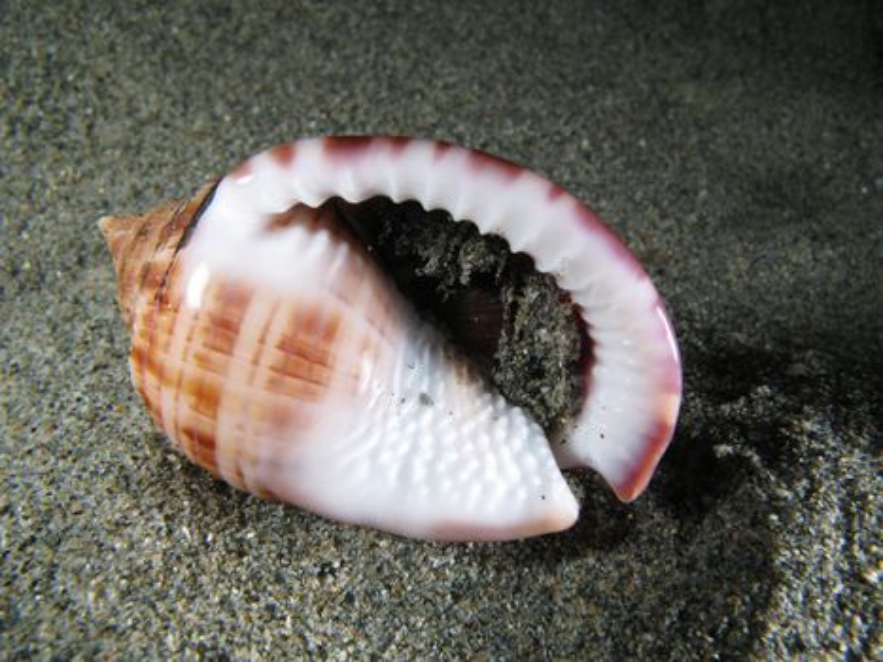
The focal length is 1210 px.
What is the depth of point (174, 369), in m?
0.119
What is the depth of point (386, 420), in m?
0.123
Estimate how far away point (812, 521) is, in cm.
12.0
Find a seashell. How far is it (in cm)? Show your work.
Pixel: (367, 364)
Opposite edges: (118, 278), (674, 415)
Size in the image = sqrt((674 - 118)^2 + (415 - 278)^2) = 573 px
Actual size: about 5.7 cm
Distance = focal length * actual size / size in the image = 1210 * 5.7 / 573 = 12.0 cm
